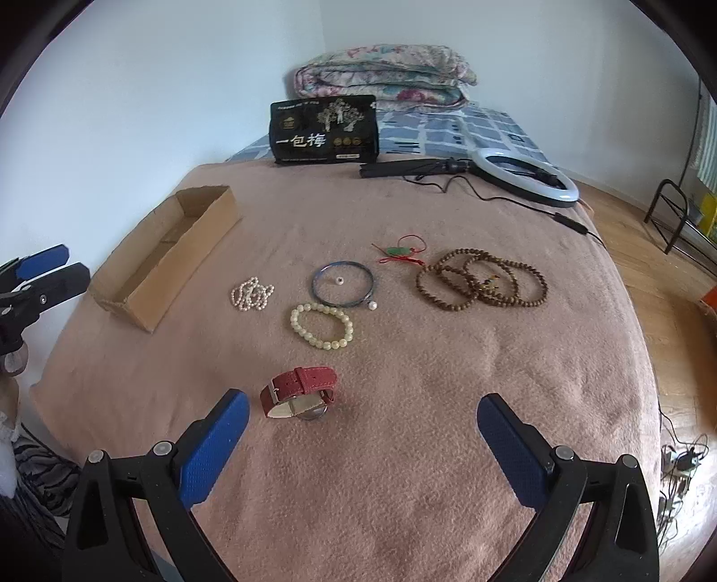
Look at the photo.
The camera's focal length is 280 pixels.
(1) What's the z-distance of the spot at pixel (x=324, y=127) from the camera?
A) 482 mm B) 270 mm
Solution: A) 482 mm
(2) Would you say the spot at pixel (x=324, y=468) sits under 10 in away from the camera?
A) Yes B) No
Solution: A) Yes
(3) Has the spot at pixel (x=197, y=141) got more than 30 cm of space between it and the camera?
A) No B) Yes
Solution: B) Yes
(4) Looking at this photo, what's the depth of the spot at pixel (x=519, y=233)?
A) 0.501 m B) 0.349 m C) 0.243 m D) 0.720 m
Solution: B) 0.349 m
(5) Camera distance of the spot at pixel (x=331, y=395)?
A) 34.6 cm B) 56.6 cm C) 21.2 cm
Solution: C) 21.2 cm
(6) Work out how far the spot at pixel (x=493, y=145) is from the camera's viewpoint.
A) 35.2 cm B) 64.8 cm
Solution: B) 64.8 cm
